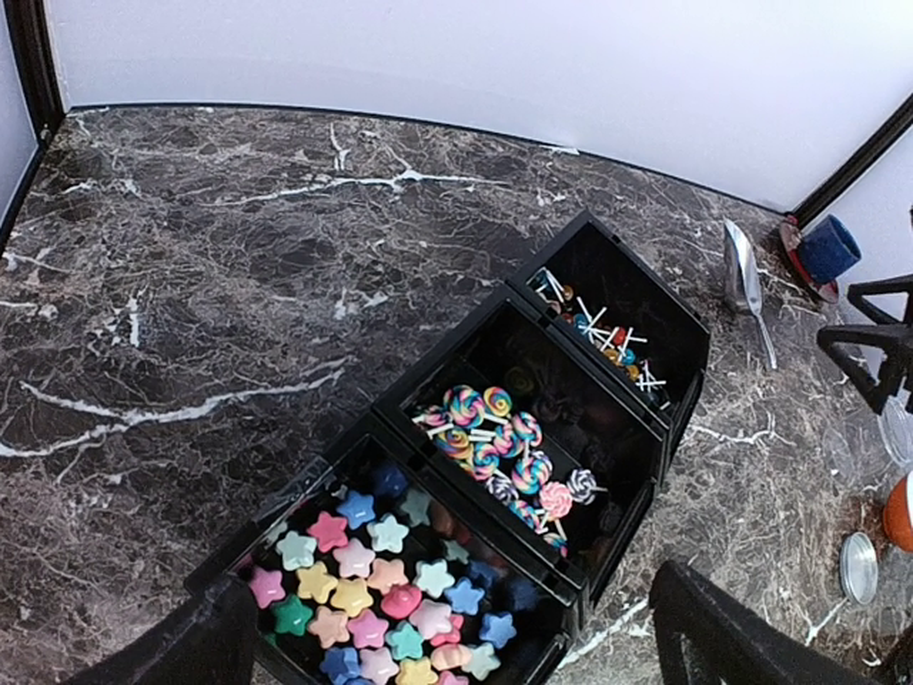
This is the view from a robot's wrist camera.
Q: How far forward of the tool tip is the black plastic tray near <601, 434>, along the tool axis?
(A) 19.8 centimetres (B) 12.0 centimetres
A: A
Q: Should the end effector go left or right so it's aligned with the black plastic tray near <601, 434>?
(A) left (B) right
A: B
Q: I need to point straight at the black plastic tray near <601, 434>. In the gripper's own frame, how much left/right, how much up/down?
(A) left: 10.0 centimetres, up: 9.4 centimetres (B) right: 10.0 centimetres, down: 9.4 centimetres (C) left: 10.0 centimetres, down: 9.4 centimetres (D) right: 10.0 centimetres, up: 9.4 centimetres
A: B
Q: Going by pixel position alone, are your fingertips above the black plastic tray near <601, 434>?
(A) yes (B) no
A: B
